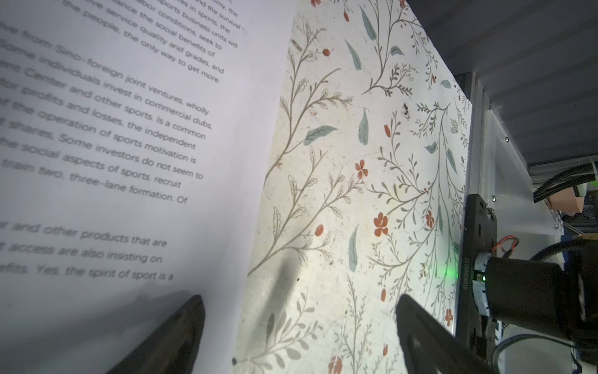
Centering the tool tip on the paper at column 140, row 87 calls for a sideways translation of 7 cm left.
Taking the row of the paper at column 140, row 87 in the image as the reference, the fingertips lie below it.
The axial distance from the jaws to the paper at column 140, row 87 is 5 cm.
